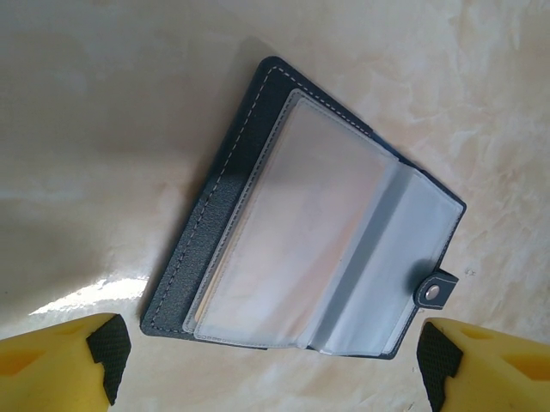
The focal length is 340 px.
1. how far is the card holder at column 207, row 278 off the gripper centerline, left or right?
23mm to the left
